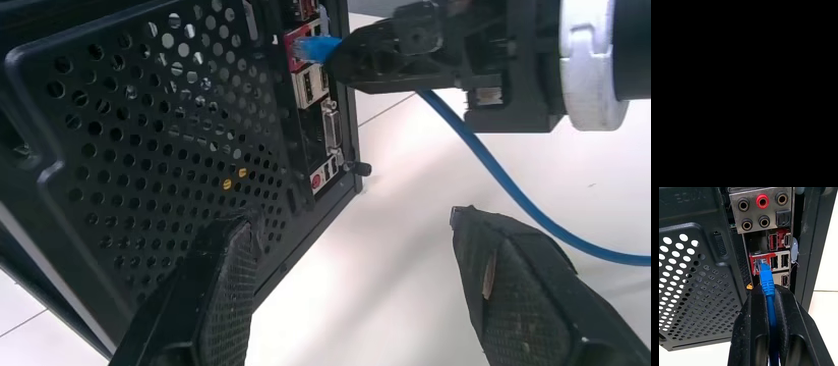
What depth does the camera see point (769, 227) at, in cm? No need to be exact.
Roughly 10 cm from the viewpoint.
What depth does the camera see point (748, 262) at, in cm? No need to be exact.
Roughly 12 cm from the viewpoint.
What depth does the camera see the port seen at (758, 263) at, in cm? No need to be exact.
Roughly 12 cm from the viewpoint.
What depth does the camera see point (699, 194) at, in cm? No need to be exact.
Roughly 8 cm from the viewpoint.
